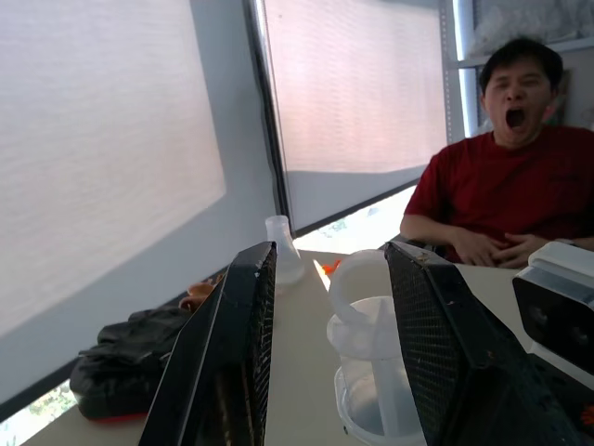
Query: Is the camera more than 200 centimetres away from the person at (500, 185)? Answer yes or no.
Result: No
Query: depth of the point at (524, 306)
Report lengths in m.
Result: 0.173
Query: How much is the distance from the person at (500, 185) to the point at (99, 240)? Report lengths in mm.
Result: 1016
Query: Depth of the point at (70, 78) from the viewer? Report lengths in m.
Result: 0.703
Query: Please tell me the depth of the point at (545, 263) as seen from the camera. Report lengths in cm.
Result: 16.5
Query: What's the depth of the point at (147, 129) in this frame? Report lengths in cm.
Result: 83.4
